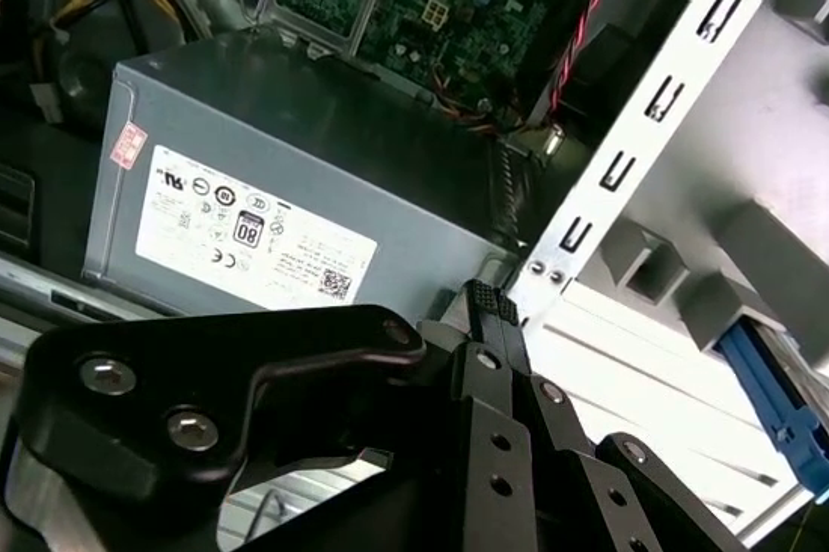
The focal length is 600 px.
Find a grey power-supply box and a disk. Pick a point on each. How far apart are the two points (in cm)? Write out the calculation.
Grey power-supply box: pixel (297, 226), depth: about 20.3 cm
Disk: pixel (786, 412), depth: about 28.5 cm
Gap across the image: about 22.6 cm
Depth gap = 28.5 - 20.3 = 8.2 cm
Straight-line distance = sqrt(gap across the image^2 + depth gap^2) = sqrt(22.6^2 + 8.2^2) = 24.0 cm
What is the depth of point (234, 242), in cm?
20.7
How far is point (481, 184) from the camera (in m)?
0.25
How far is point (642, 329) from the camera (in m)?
0.40
